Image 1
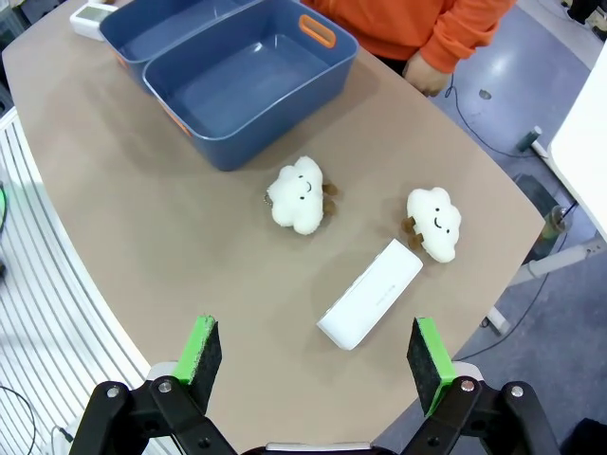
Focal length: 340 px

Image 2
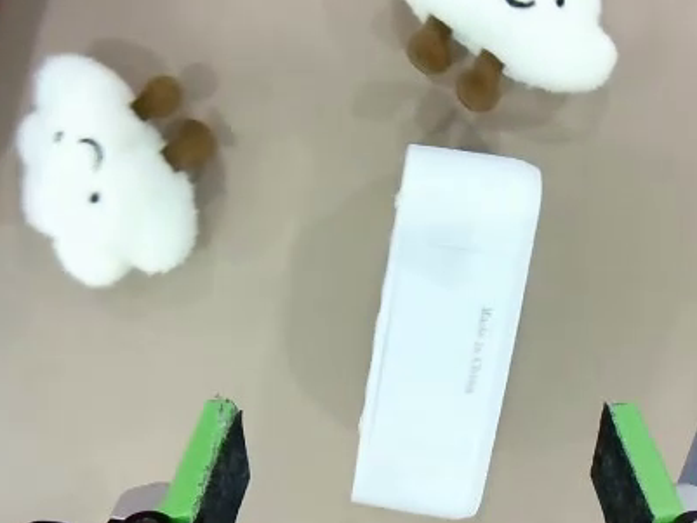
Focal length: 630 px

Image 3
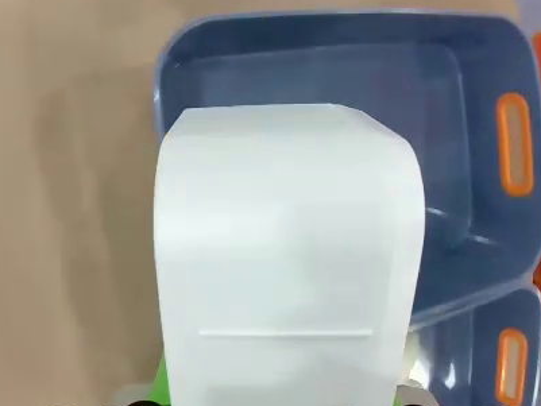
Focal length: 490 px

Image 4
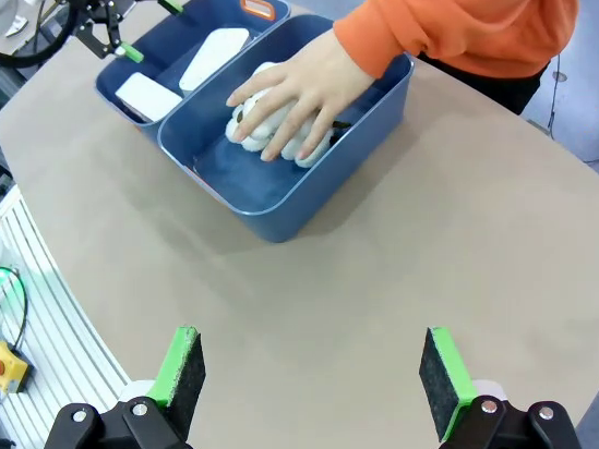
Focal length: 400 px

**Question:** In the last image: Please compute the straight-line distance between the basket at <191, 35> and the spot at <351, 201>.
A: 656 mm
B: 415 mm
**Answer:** B

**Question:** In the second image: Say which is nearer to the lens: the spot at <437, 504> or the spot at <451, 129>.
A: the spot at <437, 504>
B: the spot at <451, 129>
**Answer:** A

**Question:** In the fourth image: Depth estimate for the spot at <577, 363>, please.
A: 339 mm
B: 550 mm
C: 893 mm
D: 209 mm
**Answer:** A

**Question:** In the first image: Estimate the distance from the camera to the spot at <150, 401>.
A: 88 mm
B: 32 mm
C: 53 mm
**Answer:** A

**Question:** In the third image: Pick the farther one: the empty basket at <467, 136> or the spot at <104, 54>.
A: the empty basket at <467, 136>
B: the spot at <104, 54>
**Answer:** A

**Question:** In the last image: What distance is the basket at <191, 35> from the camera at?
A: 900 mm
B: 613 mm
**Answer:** B

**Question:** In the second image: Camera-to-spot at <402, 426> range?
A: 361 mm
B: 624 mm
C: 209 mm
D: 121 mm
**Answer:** C

